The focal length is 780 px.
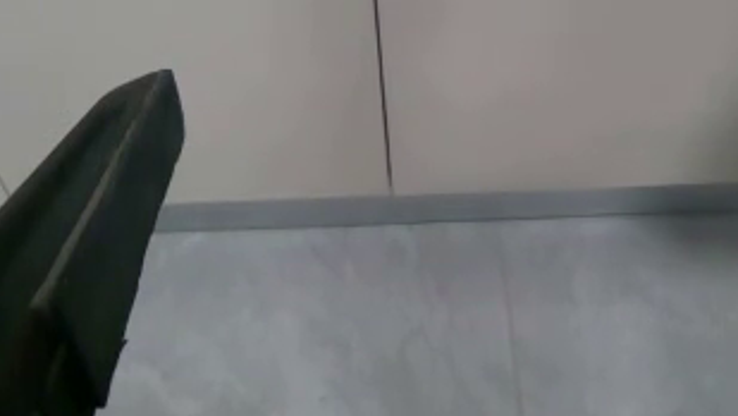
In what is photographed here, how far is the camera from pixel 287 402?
2.755 ft

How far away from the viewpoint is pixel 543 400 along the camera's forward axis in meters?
0.810

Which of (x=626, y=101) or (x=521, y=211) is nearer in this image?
(x=626, y=101)

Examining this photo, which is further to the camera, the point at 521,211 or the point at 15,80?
the point at 521,211

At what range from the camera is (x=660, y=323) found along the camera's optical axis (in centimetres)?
85.2

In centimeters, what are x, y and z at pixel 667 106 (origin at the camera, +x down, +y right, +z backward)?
(-10.1, 30.2, -75.0)

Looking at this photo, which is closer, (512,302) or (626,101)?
(626,101)

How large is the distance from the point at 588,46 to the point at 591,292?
0.320 metres

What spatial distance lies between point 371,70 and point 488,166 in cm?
18.3

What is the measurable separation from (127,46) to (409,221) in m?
0.422

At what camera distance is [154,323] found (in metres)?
0.920

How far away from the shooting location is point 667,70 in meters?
0.714

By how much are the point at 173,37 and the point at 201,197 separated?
0.719ft

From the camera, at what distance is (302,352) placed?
88.0 cm

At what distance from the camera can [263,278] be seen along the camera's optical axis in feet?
3.129

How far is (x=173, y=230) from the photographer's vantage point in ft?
3.274

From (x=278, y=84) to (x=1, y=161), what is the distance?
315 mm

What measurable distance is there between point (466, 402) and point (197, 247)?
393 millimetres

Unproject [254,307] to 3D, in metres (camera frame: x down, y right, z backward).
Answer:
(0.113, -0.129, -0.929)

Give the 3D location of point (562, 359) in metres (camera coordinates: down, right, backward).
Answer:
(0.162, 0.211, -0.836)

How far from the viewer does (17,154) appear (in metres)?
0.816
